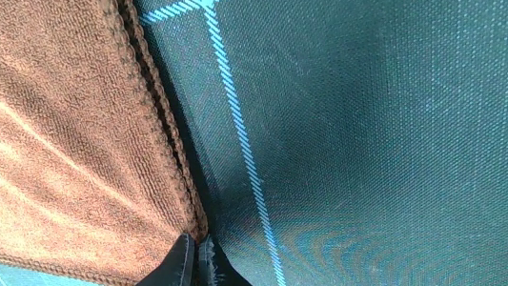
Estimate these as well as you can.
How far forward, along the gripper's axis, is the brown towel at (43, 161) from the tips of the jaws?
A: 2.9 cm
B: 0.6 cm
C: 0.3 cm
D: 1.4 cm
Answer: A
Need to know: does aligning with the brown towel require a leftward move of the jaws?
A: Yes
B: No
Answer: A
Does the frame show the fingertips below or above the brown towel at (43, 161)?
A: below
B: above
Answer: A
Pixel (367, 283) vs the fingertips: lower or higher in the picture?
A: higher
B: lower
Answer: B
